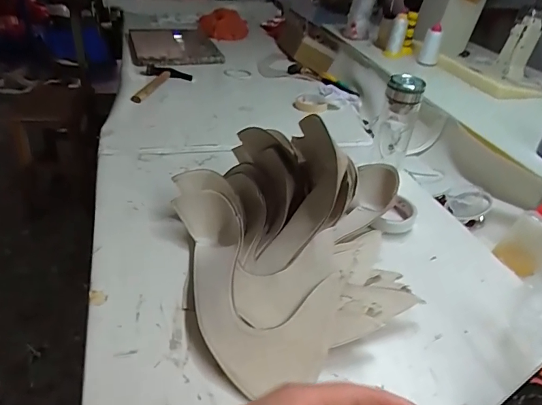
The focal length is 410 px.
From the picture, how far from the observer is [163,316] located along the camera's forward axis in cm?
51.5

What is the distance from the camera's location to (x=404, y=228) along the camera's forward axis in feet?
2.264

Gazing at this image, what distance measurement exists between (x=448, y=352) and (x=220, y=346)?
0.921ft

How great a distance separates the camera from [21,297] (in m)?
1.340

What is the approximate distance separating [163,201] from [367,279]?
33.3cm

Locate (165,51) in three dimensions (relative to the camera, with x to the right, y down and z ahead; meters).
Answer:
(-0.348, -0.502, 1.369)

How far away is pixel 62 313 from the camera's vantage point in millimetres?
1296

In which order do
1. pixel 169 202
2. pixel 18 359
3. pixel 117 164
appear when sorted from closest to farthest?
pixel 169 202 → pixel 117 164 → pixel 18 359

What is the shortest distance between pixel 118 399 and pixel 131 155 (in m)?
0.512

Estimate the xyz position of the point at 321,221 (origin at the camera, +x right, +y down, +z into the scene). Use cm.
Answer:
(6.8, 2.5, 55.8)

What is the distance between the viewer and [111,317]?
0.510 m

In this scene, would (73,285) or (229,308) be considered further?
(73,285)

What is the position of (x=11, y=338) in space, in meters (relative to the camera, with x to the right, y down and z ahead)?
(-0.772, 0.405, 1.232)

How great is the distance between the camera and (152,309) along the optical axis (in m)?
0.523

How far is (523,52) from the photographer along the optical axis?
46.23 inches

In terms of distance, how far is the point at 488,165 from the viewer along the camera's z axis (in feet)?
3.190

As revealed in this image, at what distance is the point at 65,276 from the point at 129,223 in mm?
922

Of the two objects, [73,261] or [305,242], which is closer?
[305,242]

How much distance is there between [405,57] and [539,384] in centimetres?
118.5

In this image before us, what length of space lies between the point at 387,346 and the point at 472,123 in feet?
2.784

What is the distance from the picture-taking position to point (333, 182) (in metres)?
0.571

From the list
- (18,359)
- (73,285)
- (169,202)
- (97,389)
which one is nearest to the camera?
(97,389)
